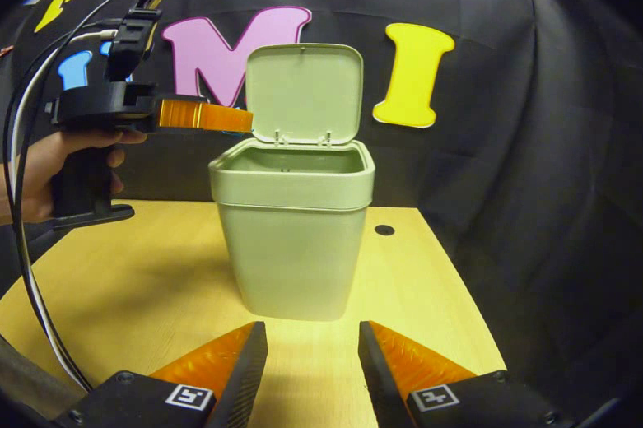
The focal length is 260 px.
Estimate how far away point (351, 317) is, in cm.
41.8
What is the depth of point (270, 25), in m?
0.423
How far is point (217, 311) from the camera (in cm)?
41.6
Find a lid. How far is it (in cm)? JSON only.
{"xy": [303, 76], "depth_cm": 37.2}
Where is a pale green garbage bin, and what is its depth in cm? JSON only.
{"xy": [292, 179], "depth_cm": 28.0}
